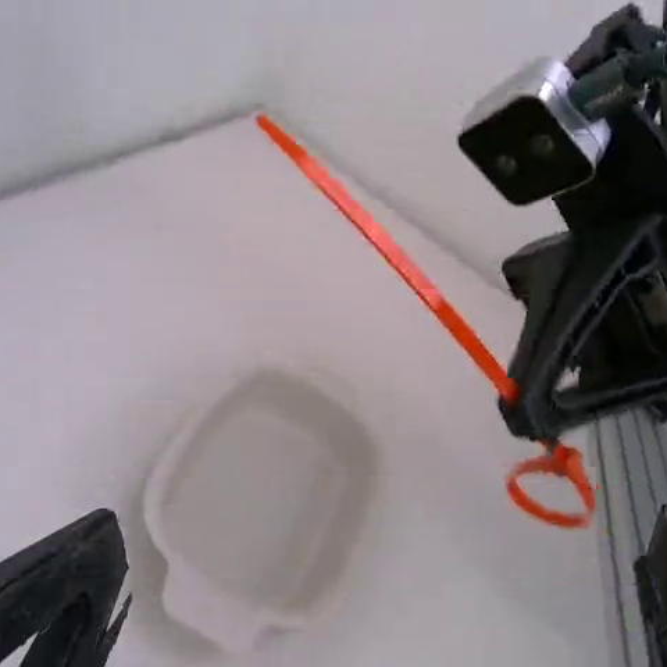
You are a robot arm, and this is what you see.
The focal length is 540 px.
Q1. What depth does the camera see the white bowl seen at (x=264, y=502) at? Report lengths in metres.
A1. approx. 0.40 meters

Q2. My fingers vs the white bowl: how far apart, left to right? Report lengths in metres.
A2. 0.09 meters to the left

